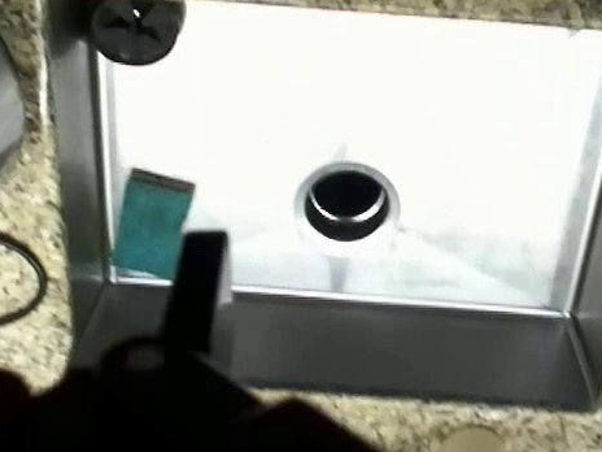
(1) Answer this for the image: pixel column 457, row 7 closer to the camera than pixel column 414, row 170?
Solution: yes
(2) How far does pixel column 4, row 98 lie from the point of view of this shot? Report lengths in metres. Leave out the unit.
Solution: 0.670
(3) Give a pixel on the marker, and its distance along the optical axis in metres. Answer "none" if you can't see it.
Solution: none
